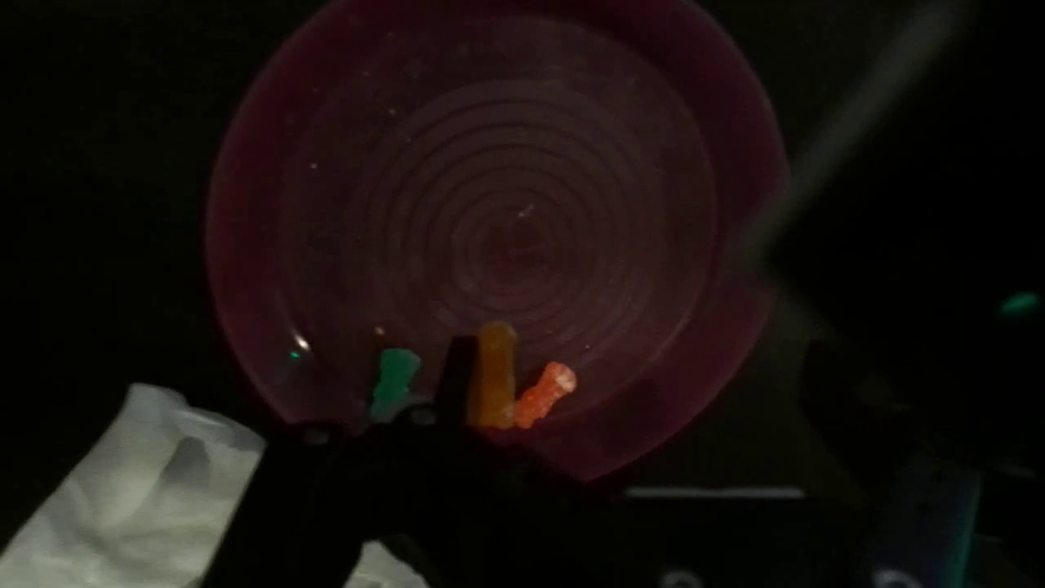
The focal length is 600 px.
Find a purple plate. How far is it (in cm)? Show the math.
Location: (506, 163)
Endpoints: (214, 174), (723, 253)
Size in pixels = sqrt((723 - 214)^2 + (253 - 174)^2) = 515 px
Real size: about 16.9 cm
Distance from the camera = focal length * real size / size in pixels = 600 * 16.9 / 515 = 19.7 cm
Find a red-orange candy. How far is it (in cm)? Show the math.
Location: (549, 394)
Endpoints: (511, 427), (569, 368)
Size in pixels = sqrt((569 - 511)^2 + (427 - 368)^2) = 83 px
Real size: about 3.3 cm
Distance from the camera = focal length * real size / size in pixels = 600 * 3.3 / 83 = 23.9 cm
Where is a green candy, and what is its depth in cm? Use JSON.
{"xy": [395, 380], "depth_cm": 21.7}
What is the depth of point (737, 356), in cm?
22.2
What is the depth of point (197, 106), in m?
0.18
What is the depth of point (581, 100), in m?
0.19
